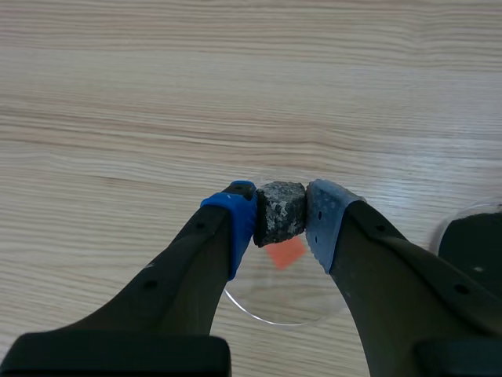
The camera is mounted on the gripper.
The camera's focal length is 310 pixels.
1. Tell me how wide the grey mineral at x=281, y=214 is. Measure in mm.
23 mm, roughly.
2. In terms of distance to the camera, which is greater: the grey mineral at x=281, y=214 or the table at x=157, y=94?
The table, it's more distant.
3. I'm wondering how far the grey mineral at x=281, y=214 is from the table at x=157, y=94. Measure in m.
Roughly 0.162 m.
